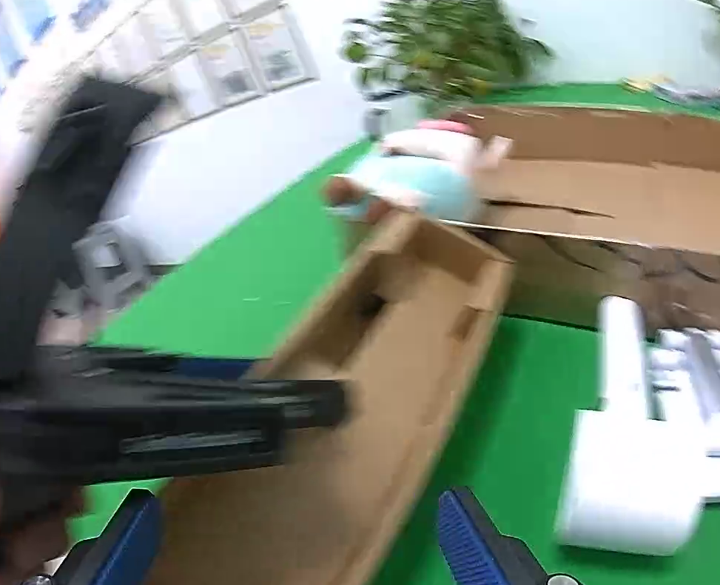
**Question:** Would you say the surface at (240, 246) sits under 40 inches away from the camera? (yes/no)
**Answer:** Yes.

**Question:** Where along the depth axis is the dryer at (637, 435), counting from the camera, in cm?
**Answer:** 15.9

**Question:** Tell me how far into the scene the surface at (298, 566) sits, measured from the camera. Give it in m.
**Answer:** 0.146

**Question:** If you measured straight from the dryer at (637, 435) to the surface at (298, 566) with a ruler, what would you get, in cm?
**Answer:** 14.7

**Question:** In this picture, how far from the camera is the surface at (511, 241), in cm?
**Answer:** 29.6

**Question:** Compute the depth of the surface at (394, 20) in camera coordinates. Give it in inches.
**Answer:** 50.7

